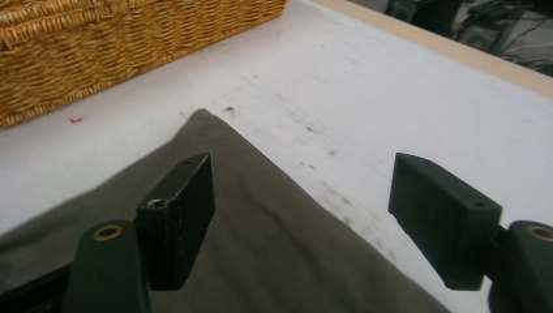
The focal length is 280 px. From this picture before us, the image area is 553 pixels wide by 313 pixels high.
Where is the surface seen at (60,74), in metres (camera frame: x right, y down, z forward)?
(-0.181, -0.068, 0.236)

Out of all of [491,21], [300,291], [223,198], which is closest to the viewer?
[300,291]

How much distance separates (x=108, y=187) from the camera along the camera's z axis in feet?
0.667

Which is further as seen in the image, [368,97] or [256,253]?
[368,97]

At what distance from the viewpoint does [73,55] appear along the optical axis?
0.232m

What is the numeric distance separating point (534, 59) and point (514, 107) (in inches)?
61.65

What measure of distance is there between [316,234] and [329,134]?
0.093m

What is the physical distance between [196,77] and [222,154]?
11.8 cm

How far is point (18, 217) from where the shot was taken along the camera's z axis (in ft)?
0.617

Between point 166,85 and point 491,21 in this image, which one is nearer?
point 166,85

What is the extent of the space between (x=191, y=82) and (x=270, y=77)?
82mm

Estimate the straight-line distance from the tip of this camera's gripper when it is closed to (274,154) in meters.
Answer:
0.114

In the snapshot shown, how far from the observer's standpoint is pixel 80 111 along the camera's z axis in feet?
0.847

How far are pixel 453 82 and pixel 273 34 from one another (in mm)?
214

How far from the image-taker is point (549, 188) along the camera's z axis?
205 millimetres

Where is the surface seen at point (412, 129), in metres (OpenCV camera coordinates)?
(0.118, -0.023, 0.245)

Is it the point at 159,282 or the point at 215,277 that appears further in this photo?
the point at 215,277

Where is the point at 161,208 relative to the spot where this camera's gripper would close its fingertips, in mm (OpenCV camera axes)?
(-36, 6, -46)

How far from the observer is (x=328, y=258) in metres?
0.168

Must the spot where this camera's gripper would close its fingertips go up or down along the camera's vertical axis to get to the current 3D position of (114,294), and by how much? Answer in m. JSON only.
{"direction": "down", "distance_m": 0.017}

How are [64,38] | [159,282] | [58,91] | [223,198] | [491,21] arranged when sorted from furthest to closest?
[491,21] > [58,91] > [64,38] > [223,198] > [159,282]

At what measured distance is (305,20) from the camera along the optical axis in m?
0.389

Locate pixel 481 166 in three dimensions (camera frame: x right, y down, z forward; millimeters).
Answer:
(160, 8, 219)

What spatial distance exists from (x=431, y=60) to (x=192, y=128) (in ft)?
0.898

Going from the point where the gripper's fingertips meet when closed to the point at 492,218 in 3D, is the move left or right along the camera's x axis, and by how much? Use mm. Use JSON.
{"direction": "right", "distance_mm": 42}

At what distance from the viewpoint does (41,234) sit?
0.175 metres

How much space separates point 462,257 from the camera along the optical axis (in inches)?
2.78
